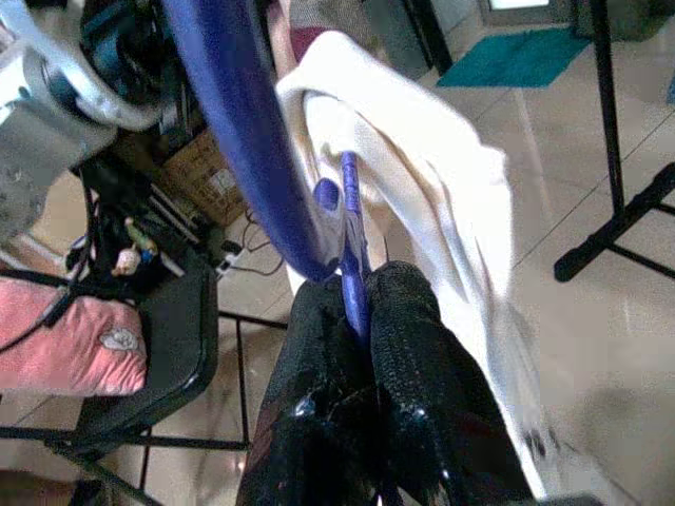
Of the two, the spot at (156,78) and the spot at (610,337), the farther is the spot at (610,337).
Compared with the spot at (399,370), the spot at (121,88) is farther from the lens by fifteen centimetres.
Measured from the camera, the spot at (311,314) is seven centimetres away.
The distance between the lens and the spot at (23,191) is twenty-five centimetres.
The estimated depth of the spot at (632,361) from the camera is eighty-five centimetres.
